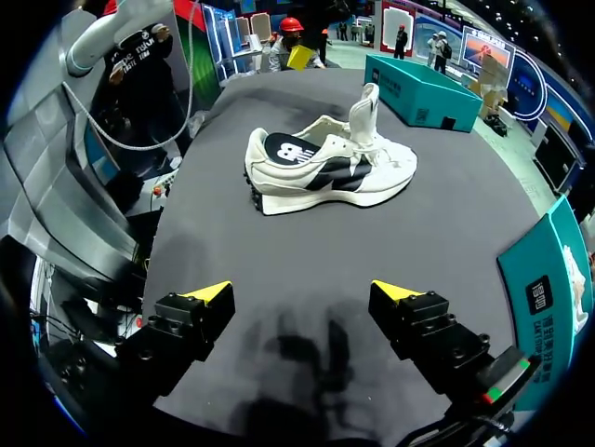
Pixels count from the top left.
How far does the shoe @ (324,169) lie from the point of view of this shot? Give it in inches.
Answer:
9.8 inches.
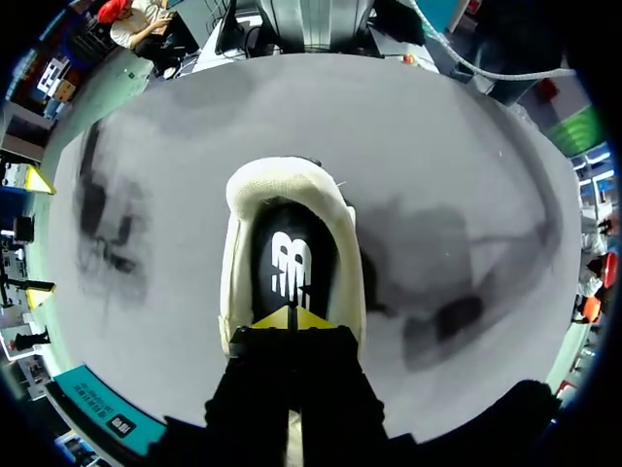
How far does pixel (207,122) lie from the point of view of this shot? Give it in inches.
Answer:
7.9 inches.
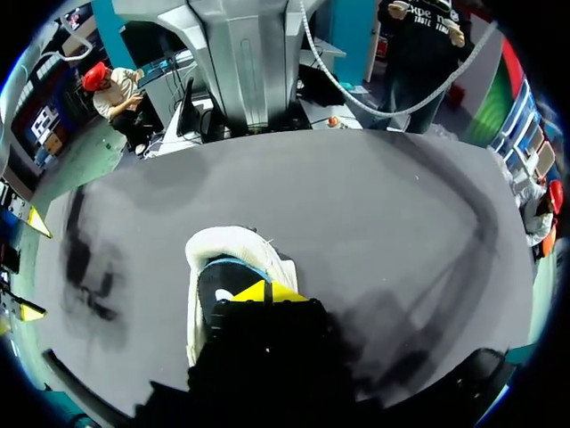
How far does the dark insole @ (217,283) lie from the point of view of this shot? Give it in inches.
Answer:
4.3 inches.
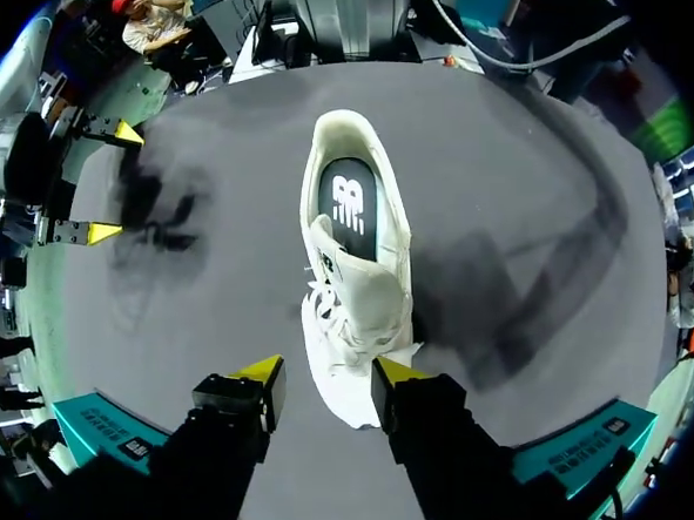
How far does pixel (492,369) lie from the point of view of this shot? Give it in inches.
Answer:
9.5 inches.
